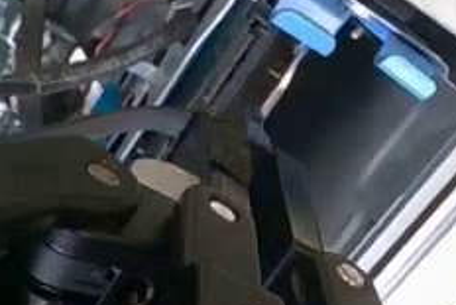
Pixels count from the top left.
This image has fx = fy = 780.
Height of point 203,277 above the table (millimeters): 264
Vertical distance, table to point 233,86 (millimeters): 153
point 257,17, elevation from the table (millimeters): 154
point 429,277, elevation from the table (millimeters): 0
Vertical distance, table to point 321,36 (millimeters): 164
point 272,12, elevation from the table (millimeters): 159
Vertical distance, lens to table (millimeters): 342
